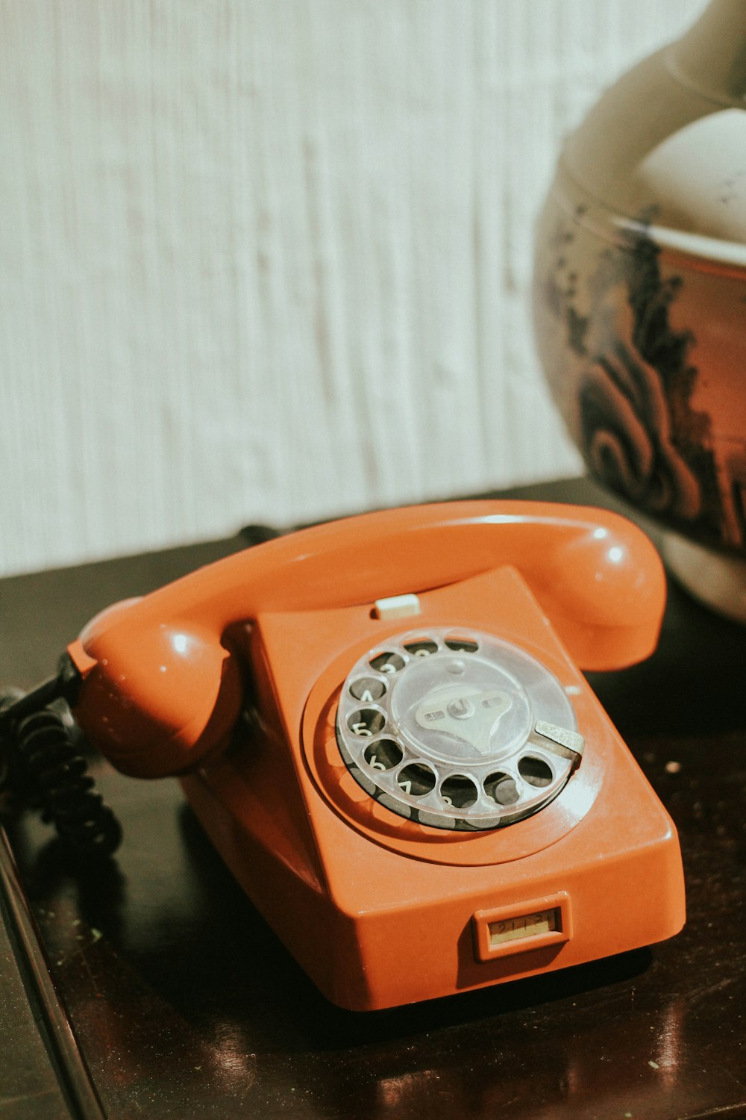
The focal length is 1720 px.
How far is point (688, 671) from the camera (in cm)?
73.3
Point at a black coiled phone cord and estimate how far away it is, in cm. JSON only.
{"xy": [64, 785], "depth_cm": 63.5}
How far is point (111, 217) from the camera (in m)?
0.883
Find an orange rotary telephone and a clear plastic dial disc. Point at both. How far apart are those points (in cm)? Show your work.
Orange rotary telephone: at (408, 739), depth ≈ 57.6 cm
Clear plastic dial disc: at (455, 729), depth ≈ 57.9 cm
Difference across the image ≈ 1.6 cm
Depth difference = 57.9 − 57.6 = 0.3 cm
Distance = √(difference across the image² + depth difference²) = √(1.6² + 0.3²) = 1.6 cm
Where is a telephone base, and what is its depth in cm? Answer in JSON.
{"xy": [414, 870], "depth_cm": 54.5}
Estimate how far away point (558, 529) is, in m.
0.652
